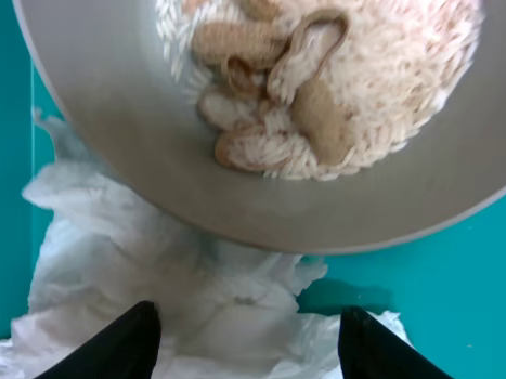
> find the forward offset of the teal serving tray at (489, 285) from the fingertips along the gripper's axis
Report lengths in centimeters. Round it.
3 centimeters
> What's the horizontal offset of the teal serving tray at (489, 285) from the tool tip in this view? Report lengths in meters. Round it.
Right: 0.09 meters
